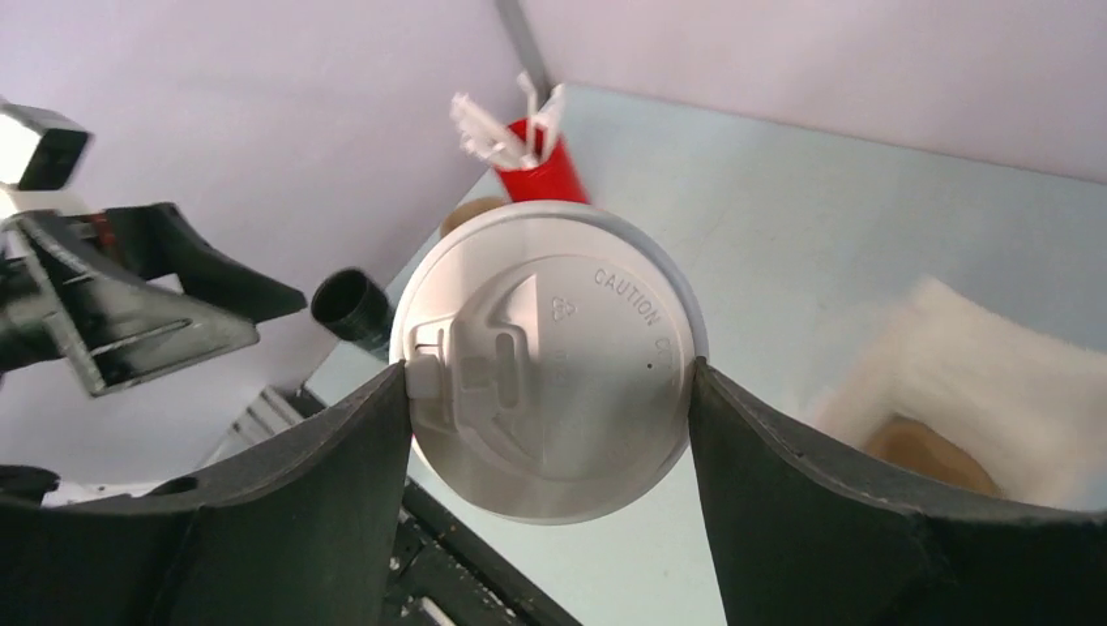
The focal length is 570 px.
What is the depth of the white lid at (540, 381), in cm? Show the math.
Physical size ≈ 8.4 cm
Endpoints: (512, 517), (577, 204)
Size in pixels = sqrt((577 - 512)^2 + (517 - 204)^2) = 320 px
Distance = focal length * physical size / size in pixels = 570 * 8.4 / 320 = 15.0 cm
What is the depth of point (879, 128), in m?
0.73
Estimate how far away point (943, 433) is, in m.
0.49
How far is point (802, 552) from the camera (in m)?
0.08
